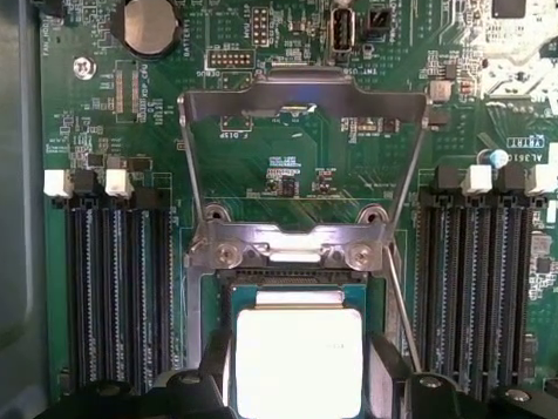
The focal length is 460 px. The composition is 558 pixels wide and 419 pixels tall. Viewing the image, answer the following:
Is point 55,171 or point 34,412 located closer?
point 55,171

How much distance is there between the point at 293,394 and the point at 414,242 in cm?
6.5

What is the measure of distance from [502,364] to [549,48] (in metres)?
0.109

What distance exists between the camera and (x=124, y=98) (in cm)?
16.0

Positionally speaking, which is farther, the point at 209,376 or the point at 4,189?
the point at 4,189

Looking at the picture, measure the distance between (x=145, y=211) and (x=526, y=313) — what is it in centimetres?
13.9

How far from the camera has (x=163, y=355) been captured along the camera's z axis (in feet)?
0.539

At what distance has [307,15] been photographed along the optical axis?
0.519ft

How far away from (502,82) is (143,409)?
14.9 centimetres

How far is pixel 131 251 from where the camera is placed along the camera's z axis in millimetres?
160

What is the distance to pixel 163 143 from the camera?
0.529 ft

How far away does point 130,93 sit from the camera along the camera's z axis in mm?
160

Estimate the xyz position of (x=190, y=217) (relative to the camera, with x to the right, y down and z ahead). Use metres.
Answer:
(-0.032, 0.003, 0.163)

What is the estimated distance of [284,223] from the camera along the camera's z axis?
163mm

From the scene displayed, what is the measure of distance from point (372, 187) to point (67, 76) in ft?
0.374

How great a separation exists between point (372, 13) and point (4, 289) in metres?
0.148

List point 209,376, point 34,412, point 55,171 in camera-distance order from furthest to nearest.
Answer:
point 34,412, point 55,171, point 209,376

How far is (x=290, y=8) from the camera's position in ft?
0.518

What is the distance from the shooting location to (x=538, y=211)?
0.162 m

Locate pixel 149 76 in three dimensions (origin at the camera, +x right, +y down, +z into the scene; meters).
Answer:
(-0.045, -0.046, 0.160)

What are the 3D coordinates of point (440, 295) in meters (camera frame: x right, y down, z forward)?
(0.055, 0.030, 0.161)

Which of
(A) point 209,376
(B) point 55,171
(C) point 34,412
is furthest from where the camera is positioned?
(C) point 34,412
